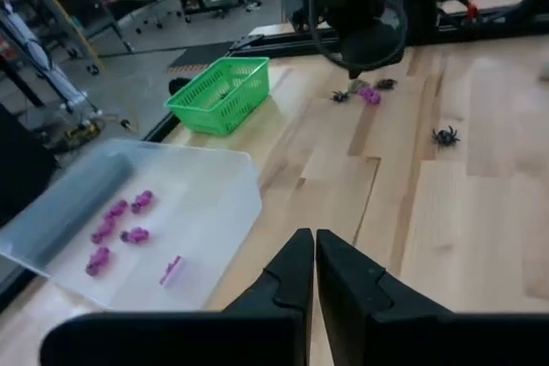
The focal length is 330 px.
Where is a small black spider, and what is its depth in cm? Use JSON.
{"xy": [445, 138], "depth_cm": 37.0}
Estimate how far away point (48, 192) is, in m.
0.396
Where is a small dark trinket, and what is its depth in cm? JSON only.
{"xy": [386, 84], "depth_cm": 47.9}
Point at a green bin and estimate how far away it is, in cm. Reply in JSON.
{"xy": [210, 118], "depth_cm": 47.1}
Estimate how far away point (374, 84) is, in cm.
49.2
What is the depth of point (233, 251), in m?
0.337
